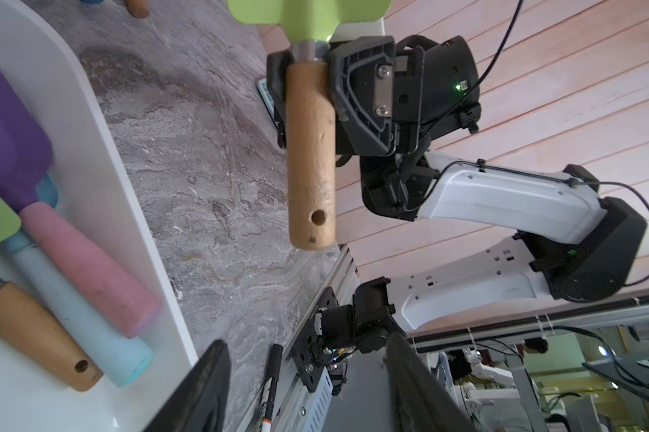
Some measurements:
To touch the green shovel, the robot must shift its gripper zero centimetres to the right, four centimetres up and six centimetres forward.
